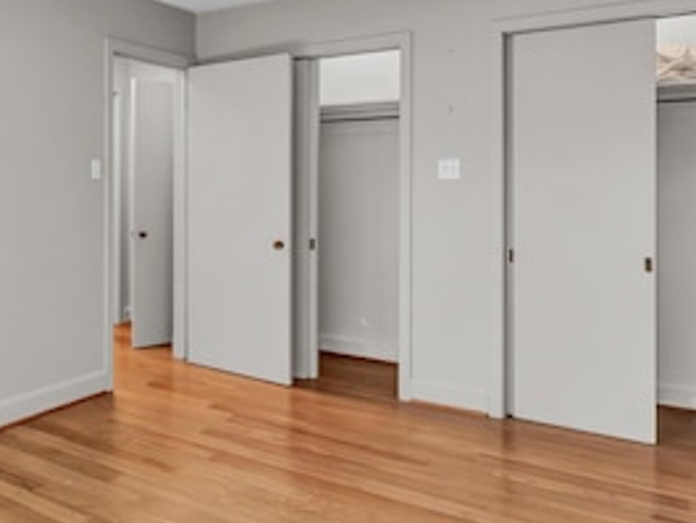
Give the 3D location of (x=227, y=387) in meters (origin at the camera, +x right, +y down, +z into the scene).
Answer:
(-0.78, 0.78, 4.43)

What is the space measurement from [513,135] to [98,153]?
7.63ft

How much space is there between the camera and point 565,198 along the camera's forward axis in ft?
13.5

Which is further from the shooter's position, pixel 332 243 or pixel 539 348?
pixel 332 243

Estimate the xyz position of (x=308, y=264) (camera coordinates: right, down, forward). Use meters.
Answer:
(-0.30, 0.01, 4.70)

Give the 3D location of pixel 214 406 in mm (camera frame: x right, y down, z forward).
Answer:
(-793, 825, 4065)

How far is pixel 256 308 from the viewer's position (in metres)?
4.63

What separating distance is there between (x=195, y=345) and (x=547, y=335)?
2.17m

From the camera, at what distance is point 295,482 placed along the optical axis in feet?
10.4

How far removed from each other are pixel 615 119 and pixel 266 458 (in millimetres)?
2424

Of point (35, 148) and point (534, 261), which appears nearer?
point (35, 148)

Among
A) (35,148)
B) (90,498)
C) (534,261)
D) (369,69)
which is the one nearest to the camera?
(90,498)

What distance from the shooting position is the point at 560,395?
4.23 metres

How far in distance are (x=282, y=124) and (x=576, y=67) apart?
1615 millimetres

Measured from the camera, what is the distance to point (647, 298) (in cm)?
402

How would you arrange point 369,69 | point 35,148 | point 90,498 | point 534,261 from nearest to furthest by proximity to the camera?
point 90,498 < point 35,148 < point 534,261 < point 369,69

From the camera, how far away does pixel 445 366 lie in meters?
4.37

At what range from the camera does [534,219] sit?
164 inches

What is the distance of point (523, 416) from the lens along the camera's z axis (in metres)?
4.31

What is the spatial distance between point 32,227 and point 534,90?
110 inches

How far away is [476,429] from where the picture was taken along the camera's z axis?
407 centimetres

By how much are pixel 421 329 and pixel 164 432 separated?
1634 mm
